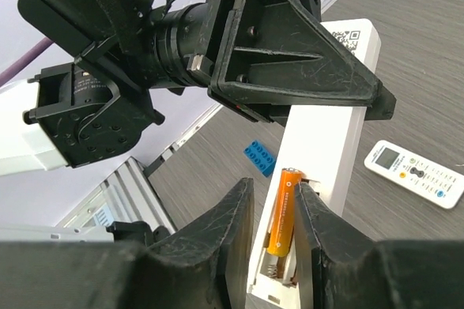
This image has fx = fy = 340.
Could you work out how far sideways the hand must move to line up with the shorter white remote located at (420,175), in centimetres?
right: 18.8 cm
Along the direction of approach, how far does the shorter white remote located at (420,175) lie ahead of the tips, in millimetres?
176 mm
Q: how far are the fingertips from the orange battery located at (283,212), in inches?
0.7 in
